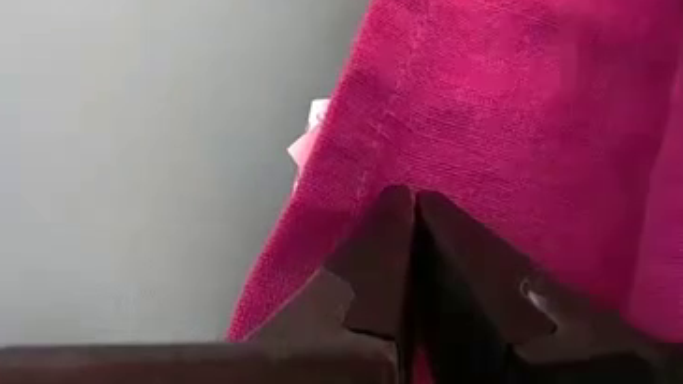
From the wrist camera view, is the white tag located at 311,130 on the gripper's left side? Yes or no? yes
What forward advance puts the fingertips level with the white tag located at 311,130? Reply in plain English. Along the tool axis, the white tag located at 311,130 sits beyond the tool tip by 0.011 m.
